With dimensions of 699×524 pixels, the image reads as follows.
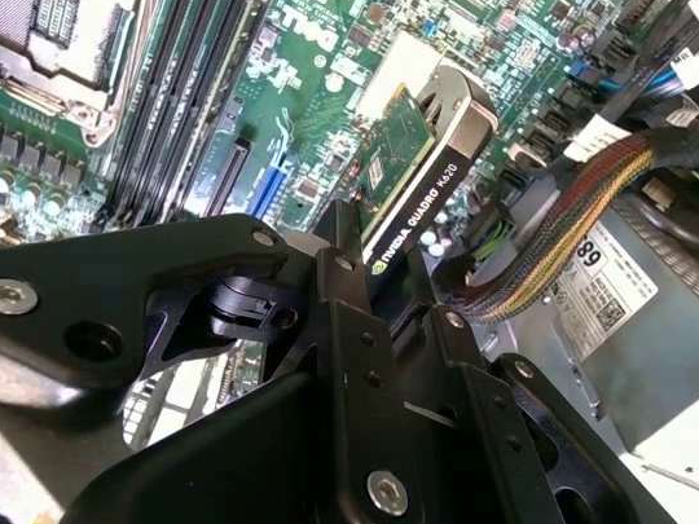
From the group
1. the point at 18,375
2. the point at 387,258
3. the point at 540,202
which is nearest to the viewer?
the point at 18,375

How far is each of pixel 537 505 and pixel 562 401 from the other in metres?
0.046

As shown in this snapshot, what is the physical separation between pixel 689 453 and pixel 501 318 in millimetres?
76

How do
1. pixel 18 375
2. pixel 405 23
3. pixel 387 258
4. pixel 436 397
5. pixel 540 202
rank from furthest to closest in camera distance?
pixel 540 202 > pixel 405 23 > pixel 387 258 > pixel 436 397 > pixel 18 375

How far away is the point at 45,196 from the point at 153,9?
0.117 metres

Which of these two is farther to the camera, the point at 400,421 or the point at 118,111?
the point at 118,111

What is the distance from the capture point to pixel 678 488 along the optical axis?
16.7cm

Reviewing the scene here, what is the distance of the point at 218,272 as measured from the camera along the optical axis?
0.095m

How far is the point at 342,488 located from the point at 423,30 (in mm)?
212

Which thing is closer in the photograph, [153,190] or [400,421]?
[400,421]

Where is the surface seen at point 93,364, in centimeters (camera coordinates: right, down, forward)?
(-3.2, 1.3, 6.3)

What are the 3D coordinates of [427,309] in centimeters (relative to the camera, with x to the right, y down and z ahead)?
(1.9, 1.2, 12.6)

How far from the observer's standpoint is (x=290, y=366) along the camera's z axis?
4.04 inches

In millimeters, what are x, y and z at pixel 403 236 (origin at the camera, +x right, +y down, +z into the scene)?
(14, -7, 133)

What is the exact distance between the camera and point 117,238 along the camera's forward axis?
0.276 ft

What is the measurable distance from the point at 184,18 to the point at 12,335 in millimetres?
201

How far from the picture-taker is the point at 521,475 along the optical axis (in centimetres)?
7.6

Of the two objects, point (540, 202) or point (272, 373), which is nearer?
point (272, 373)

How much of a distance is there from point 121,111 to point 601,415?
24.1cm

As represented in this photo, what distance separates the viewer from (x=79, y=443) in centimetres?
6.2

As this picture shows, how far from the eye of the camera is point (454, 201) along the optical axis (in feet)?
0.886

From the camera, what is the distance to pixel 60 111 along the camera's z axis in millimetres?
241

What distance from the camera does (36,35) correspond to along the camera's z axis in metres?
0.226
